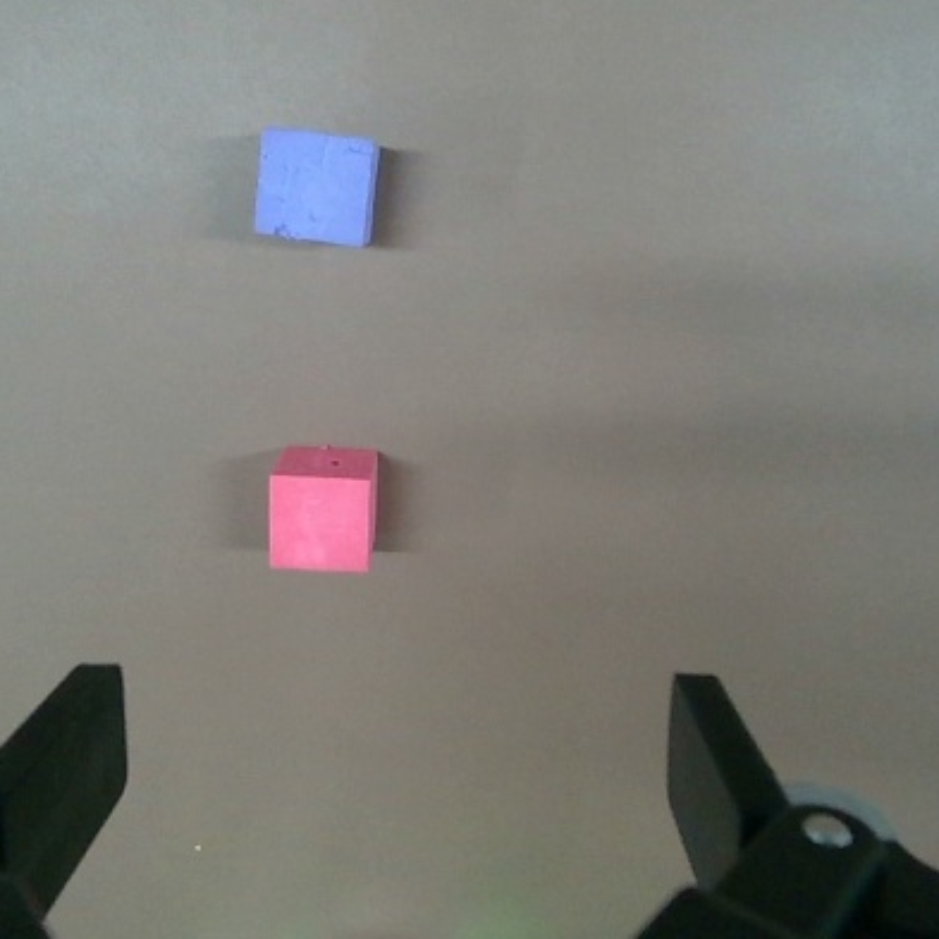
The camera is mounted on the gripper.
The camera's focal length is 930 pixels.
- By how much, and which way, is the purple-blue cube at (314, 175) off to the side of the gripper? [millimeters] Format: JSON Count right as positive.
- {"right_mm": -69}
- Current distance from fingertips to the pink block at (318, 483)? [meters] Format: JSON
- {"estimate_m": 0.389}
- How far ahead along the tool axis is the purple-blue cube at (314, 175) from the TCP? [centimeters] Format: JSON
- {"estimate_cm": 36.0}
